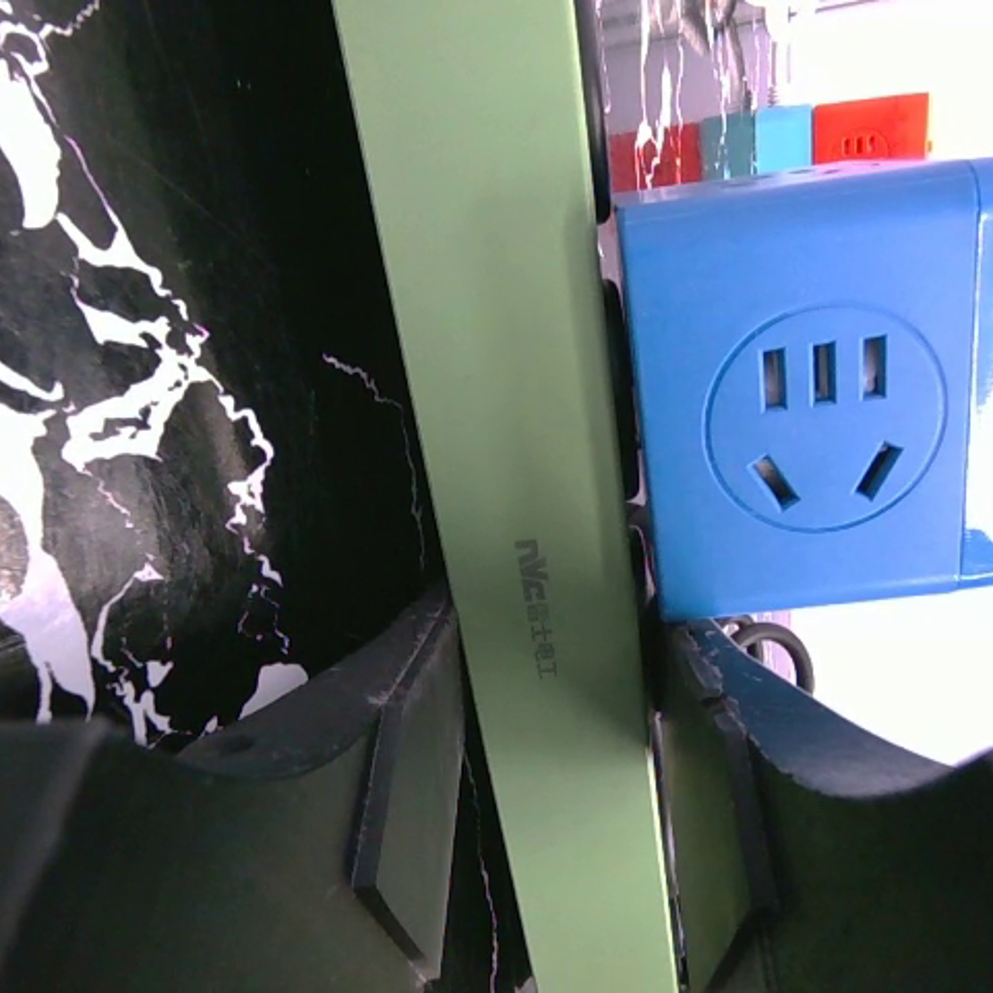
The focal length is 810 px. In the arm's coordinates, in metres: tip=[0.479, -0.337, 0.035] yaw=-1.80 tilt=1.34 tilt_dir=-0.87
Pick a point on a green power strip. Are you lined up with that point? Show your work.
Green power strip: pixel (464, 87)
Spot straight below the gripper: (456, 603)
Error right in the image ≈ -0.056 m
Error up in the image ≈ 0.067 m
Image right, in the arm's axes = (cos(yaw), sin(yaw)) = (cos(-1.80), sin(-1.80)) = (-0.227, -0.974)
Image up, in the arm's axes = (-sin(yaw), cos(yaw)) = (0.974, -0.227)
Move = error right · image right + error up · image up = -0.056 · (-0.227, -0.974) + 0.067 · (0.974, -0.227) = (0.078, 0.039) m
New position = tip + move = (0.479, -0.337) + (0.078, 0.039) = (0.557, -0.298) m
Distance to move = √(0.078² + 0.039²) = 0.087 m
Lined up (within 0.02 m)? 0.087 ≥ 0.02, so no
